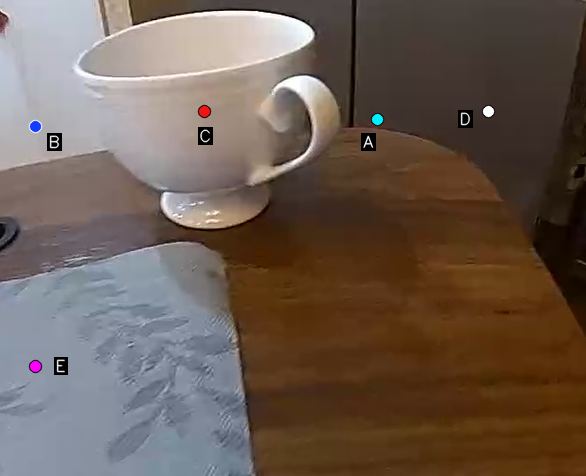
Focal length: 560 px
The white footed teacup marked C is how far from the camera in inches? 6.8
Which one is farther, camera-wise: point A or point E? point A
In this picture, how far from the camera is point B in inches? 63.8
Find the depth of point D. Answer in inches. 34.0
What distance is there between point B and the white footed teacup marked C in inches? 65.7
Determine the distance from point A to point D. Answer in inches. 7.7
